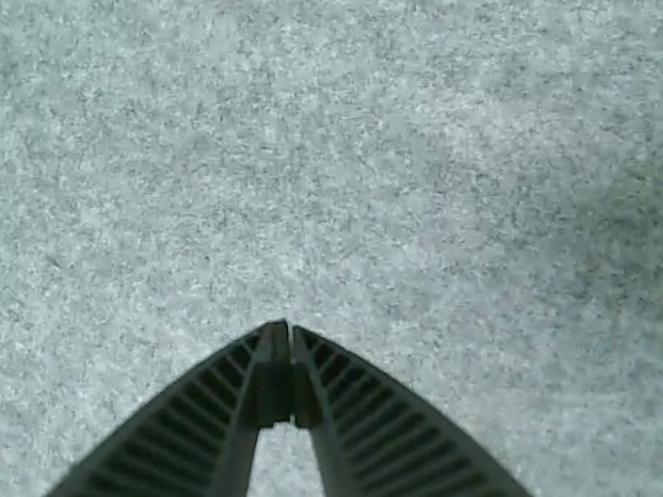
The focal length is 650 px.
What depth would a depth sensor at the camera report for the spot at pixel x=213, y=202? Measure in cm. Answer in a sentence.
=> In camera coordinates, the spot at pixel x=213, y=202 has a depth of 28.0 centimeters.
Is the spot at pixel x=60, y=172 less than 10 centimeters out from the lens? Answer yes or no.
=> no
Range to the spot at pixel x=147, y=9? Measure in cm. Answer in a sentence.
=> The spot at pixel x=147, y=9 appears at a camera distance of 29.1 centimeters.
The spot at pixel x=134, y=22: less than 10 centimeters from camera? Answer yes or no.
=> no
